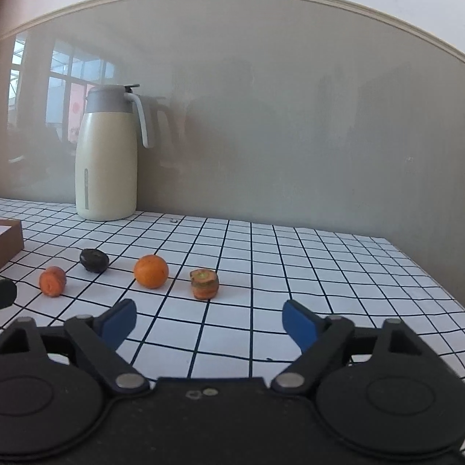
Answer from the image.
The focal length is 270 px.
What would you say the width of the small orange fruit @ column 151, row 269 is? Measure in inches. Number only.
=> 1.6
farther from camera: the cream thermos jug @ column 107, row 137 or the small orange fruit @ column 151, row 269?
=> cream thermos jug
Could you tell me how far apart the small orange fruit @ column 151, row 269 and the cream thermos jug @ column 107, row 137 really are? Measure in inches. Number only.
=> 12.1
